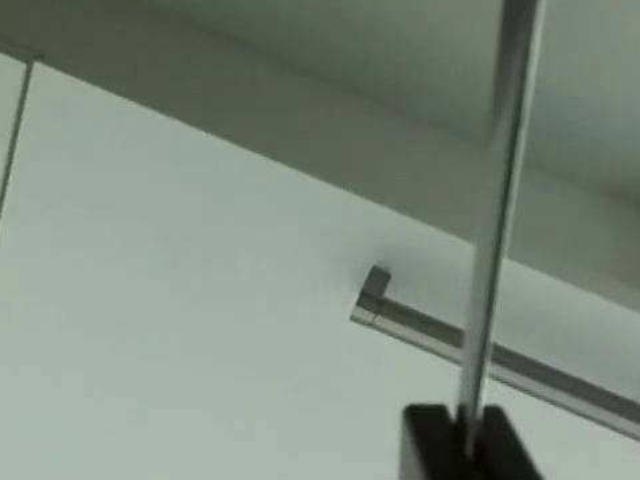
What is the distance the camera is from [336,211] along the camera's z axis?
0.444 metres

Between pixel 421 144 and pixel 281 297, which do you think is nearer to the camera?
pixel 281 297

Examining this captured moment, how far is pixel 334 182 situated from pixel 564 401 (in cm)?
14.0

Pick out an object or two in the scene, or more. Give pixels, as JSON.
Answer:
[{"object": "thin handle", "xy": [510, 109]}]

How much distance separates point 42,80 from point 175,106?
6.4 cm

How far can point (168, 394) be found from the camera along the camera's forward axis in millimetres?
503

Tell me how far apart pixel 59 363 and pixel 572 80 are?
42.9cm

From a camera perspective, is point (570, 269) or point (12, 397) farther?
point (12, 397)

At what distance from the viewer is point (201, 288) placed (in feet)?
1.556

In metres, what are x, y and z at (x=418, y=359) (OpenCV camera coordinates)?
(0.046, 0.056, 0.463)

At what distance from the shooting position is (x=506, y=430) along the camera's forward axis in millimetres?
146

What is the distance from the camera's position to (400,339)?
462 mm

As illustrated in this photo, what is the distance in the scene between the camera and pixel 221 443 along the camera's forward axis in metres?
0.509

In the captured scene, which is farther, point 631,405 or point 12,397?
point 12,397

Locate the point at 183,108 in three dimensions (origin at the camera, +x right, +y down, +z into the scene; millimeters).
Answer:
(-66, -62, 474)

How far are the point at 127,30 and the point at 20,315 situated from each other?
203 millimetres

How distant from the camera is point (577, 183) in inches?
29.79

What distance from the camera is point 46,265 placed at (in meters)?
0.487
